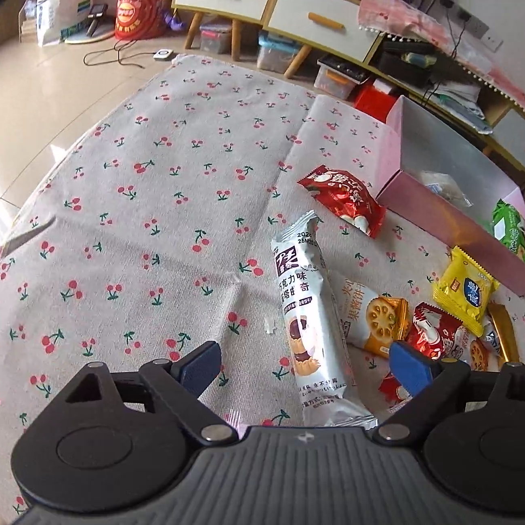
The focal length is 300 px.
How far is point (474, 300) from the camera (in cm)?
23.6
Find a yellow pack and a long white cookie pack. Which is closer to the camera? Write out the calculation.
Yellow pack: at (464, 291), depth ≈ 23.9 cm
Long white cookie pack: at (307, 318), depth ≈ 16.9 cm
Depths: 16.9 < 23.9
Answer: long white cookie pack
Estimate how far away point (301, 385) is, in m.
0.161
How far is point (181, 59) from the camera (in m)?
0.299
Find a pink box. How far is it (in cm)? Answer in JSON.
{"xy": [449, 209], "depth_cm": 25.8}
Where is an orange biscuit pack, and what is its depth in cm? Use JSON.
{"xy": [373, 318], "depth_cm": 20.4}
